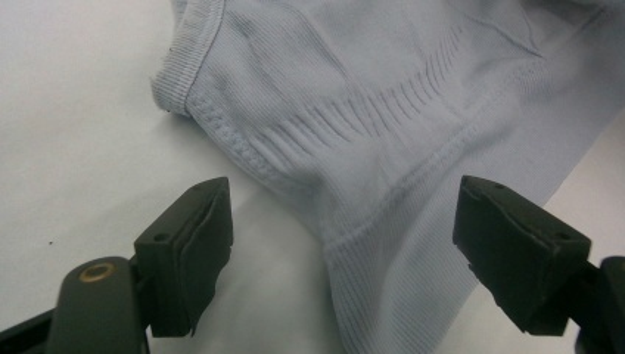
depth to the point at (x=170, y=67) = 4.3 inches
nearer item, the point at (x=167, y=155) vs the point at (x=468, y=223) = the point at (x=468, y=223)
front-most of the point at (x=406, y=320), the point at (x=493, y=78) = the point at (x=406, y=320)
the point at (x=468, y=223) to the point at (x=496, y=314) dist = 2.7 inches
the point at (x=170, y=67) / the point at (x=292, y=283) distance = 3.4 inches
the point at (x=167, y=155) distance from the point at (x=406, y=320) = 4.1 inches
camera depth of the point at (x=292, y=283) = 4.5 inches
